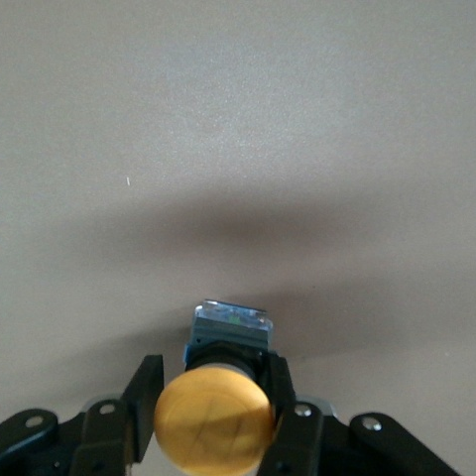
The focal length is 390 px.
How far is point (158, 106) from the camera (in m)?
0.178
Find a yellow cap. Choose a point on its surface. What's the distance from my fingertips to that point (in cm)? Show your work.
Where the fingertips would meet: at (217, 379), depth ≈ 16.4 cm
Yellow cap: at (212, 416), depth ≈ 11.8 cm
Forward = object depth - fingertip depth = 11.8 - 16.4 = -4.6 cm
Right of the fingertips ≈ 0.2 cm
Down from the fingertips ≈ -0.5 cm
Straight-line distance = √(forward² + right² + down²) = √((-4.6)² + 0.2² + (-0.5)²) = 4.6 cm
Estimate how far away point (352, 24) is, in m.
0.171
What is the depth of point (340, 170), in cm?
18.1
